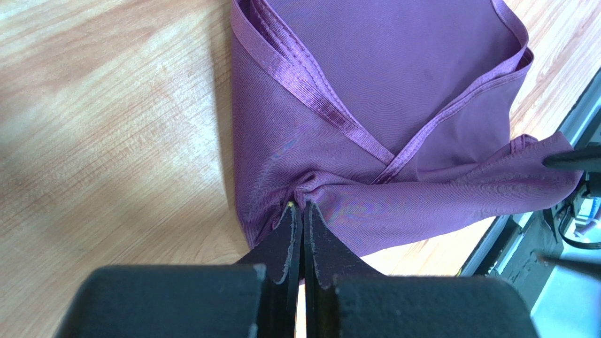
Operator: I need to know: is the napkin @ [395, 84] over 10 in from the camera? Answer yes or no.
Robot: no
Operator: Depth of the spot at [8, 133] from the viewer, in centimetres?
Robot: approximately 9.7 cm
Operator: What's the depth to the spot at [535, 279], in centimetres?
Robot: approximately 34.2 cm
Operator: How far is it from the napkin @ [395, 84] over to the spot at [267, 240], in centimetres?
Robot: approximately 13.6 cm
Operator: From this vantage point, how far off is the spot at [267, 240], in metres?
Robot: approximately 0.095 m
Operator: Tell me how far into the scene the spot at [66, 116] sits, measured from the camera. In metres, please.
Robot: approximately 0.104 m
